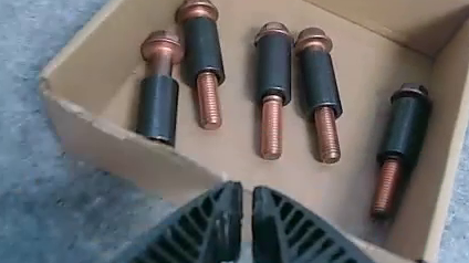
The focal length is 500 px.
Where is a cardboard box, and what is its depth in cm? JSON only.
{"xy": [399, 28], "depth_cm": 29.4}
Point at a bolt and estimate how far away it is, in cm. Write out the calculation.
Pixel: (314, 45)
Edge pixels: (305, 97), (338, 92)
Size in pixels = √((338 − 305)² + (97 − 92)²) = 33 px
True size ≈ 1.7 cm
Depth = focal length × true size / size in pixels = 500 × 1.7 / 33 = 25.8 cm
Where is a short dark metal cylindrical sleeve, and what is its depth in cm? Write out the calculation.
Pixel: (159, 88)
Edge pixels: (138, 107), (175, 111)
Size in pixels = √((175 − 138)² + (111 − 107)²) = 37 px
True size ≈ 1.7 cm
Depth = focal length × true size / size in pixels = 500 × 1.7 / 37 = 23.0 cm
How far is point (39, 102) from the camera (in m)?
0.233
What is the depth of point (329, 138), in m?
0.241
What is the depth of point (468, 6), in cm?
26.5
